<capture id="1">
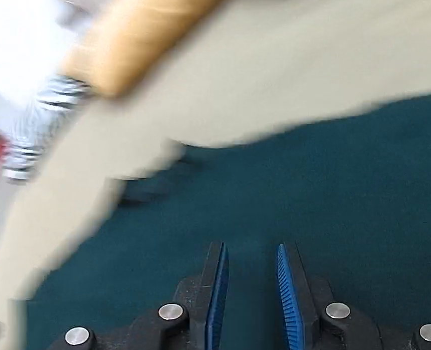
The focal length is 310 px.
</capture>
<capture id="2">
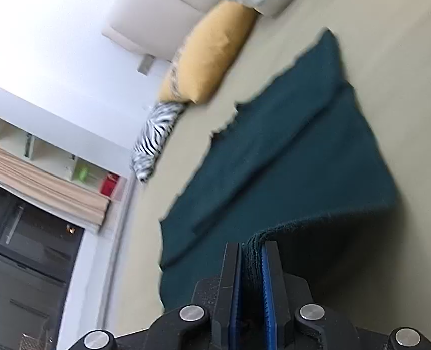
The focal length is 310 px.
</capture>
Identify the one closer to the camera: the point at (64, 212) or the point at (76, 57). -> point at (76, 57)
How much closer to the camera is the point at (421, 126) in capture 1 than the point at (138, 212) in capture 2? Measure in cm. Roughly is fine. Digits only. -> 99
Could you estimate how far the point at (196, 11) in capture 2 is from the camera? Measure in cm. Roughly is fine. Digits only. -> 197
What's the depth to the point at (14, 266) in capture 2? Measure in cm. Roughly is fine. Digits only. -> 252
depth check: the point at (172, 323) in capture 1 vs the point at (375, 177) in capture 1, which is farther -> point at (375, 177) in capture 1
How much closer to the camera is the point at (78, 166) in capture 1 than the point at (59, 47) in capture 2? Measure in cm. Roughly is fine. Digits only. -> 190
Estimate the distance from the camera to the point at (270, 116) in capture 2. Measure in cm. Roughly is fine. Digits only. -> 50
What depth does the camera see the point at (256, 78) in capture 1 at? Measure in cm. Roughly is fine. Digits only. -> 31
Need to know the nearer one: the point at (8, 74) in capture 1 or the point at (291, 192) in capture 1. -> point at (291, 192) in capture 1
